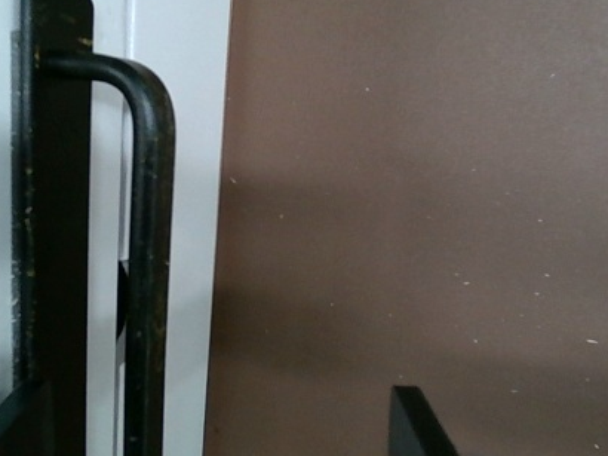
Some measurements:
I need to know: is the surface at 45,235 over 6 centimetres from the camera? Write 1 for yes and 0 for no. 1
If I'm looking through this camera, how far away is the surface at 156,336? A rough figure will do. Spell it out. Fifteen centimetres.
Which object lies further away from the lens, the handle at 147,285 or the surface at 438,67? The surface at 438,67.
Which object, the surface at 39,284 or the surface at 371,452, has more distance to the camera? The surface at 371,452.
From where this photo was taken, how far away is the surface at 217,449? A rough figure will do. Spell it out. Thirty-three centimetres.
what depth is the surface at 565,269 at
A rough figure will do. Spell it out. Twenty-eight centimetres.
